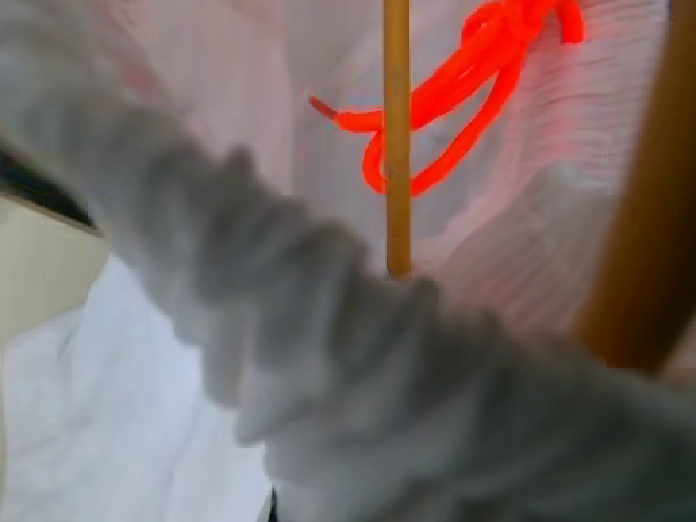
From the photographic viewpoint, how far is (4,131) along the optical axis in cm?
7.8

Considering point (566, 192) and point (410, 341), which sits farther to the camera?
point (566, 192)

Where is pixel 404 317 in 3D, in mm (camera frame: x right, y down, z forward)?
(7, 7, 70)

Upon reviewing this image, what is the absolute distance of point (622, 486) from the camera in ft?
0.23

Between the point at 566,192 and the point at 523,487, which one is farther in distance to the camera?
the point at 566,192

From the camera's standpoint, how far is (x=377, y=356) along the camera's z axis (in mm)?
68

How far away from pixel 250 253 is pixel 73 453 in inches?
11.63

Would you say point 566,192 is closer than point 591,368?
No

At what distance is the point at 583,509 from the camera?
0.227 ft

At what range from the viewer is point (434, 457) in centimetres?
6.7

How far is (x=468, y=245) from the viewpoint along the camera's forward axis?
0.13m

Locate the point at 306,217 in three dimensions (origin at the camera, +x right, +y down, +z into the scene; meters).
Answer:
(-0.006, -0.006, 0.078)

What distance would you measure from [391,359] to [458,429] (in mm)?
12

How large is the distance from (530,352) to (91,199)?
65 mm

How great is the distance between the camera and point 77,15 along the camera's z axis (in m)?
0.09

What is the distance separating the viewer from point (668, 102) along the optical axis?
0.09m
